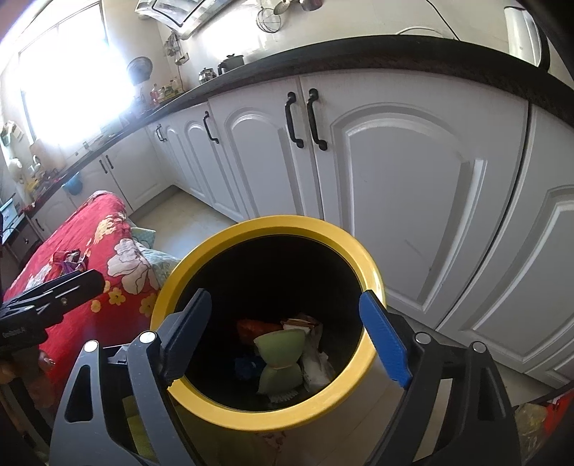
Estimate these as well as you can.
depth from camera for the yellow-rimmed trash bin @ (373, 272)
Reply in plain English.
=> Roughly 21 cm from the viewpoint.
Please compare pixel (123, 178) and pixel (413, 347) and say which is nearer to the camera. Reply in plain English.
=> Pixel (413, 347) is closer to the camera.
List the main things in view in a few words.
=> Cabinets, dark countertop, round bin, red floral cloth, window
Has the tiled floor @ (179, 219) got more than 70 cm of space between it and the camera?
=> yes
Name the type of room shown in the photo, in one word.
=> Kitchen
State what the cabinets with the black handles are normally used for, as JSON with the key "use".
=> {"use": "storing kitchen items"}
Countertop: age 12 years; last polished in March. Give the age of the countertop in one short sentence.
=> The countertop is 12 years old.
